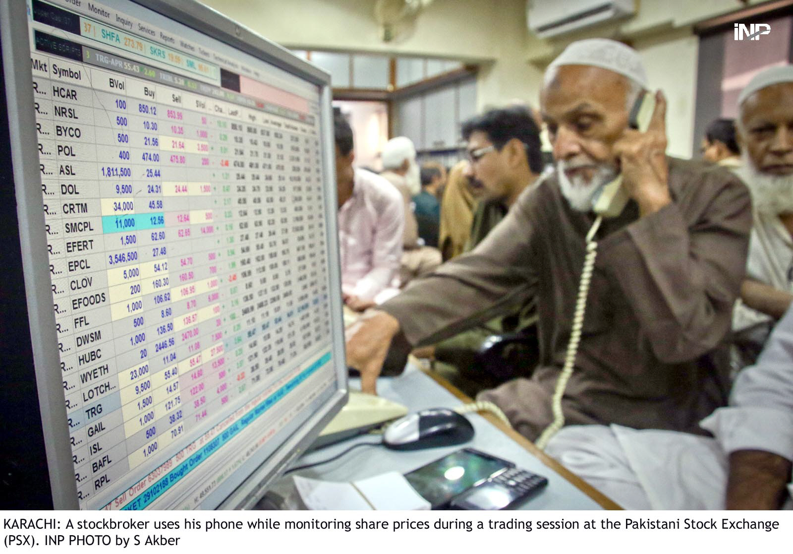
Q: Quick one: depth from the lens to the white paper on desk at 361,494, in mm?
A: 658 millimeters.
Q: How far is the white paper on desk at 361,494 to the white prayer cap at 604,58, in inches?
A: 29.3 inches.
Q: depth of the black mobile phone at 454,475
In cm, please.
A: 69.3 centimeters.
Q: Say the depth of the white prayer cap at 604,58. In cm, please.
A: 99.6 centimeters.
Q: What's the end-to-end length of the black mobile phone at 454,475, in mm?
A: 108 millimeters.
